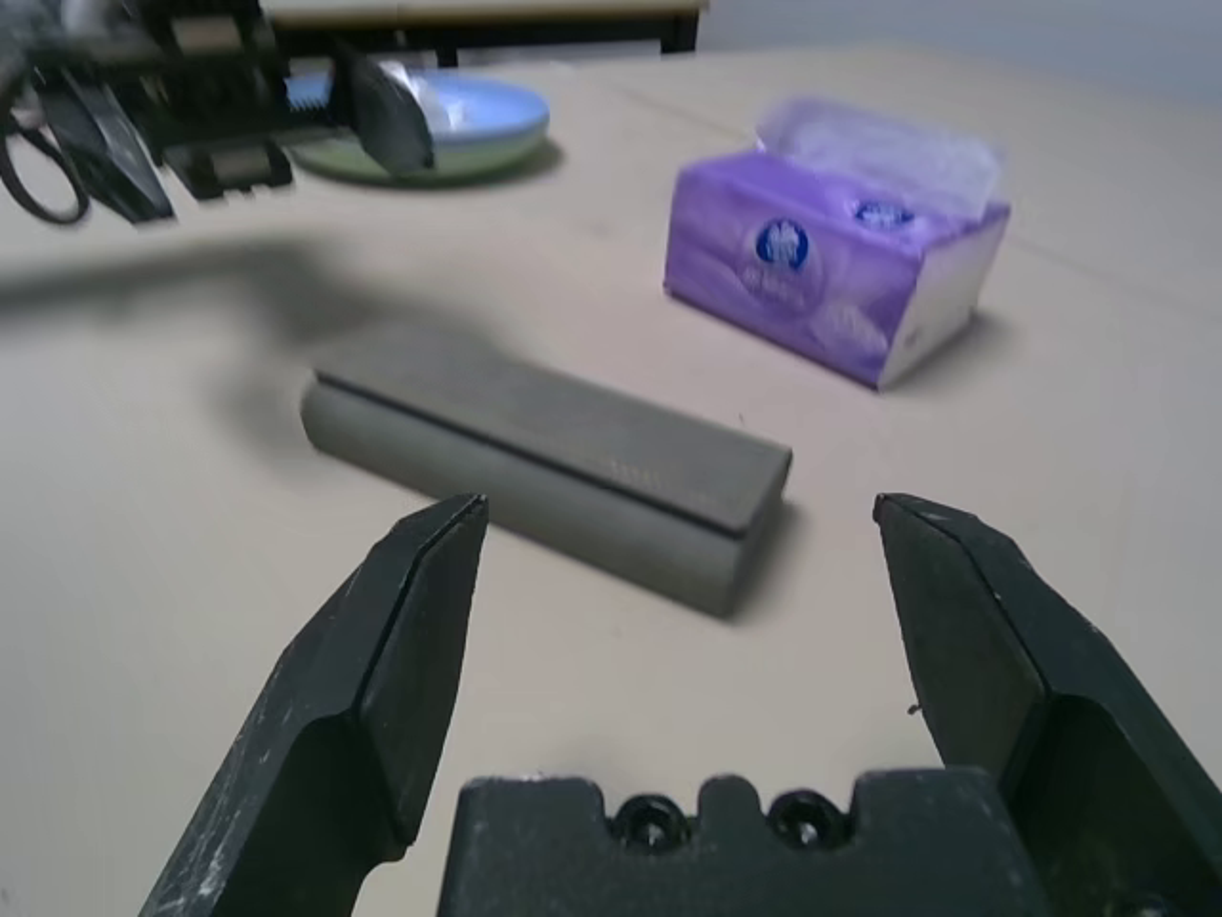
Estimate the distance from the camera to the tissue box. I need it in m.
It's 0.298 metres away.
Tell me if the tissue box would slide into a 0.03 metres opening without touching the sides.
nope
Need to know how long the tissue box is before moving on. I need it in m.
About 0.143 metres.
